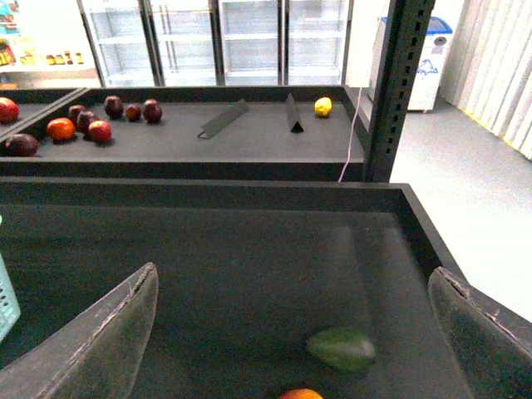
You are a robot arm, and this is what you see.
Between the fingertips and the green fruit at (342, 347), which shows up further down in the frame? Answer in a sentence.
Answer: The green fruit at (342, 347) is further down in the frame.
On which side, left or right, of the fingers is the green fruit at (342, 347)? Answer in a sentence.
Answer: To center on the green fruit at (342, 347), the arm must translate right.
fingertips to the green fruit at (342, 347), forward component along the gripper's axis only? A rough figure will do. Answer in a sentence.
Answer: Counting only the direction the gripper points, the green fruit at (342, 347) is ahead of the jaw tips by 22 centimetres.
